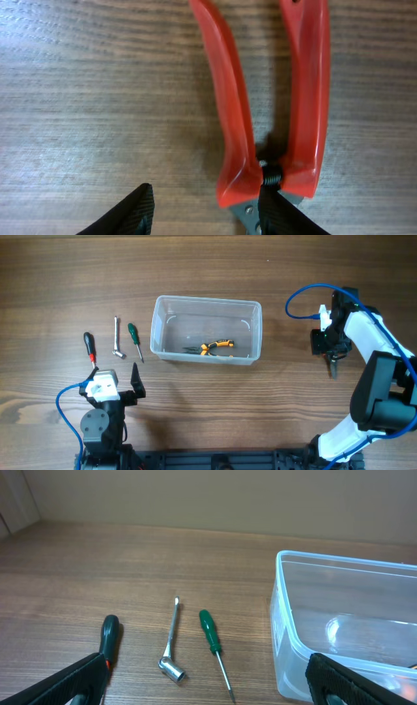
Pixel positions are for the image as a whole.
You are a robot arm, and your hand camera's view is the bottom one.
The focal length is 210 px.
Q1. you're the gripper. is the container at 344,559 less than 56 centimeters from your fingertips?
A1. Yes

